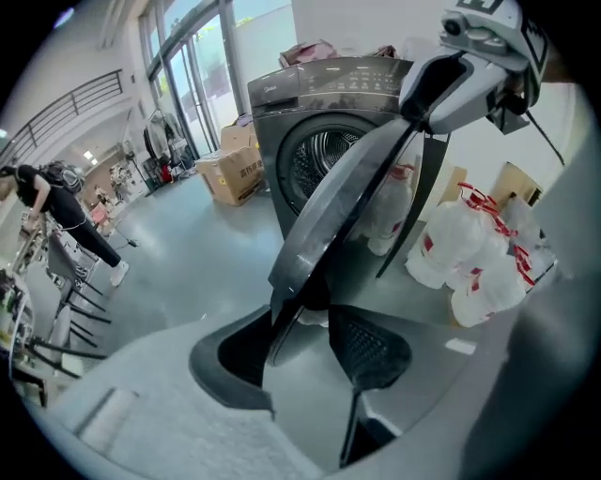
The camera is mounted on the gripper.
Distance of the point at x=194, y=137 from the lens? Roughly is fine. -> Approx. 197cm
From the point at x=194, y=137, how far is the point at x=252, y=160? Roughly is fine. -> Approx. 203cm
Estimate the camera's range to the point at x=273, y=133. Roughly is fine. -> Approx. 42cm
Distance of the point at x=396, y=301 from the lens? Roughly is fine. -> Approx. 59cm
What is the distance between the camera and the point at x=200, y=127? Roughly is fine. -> Approx. 174cm
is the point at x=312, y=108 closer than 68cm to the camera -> Yes
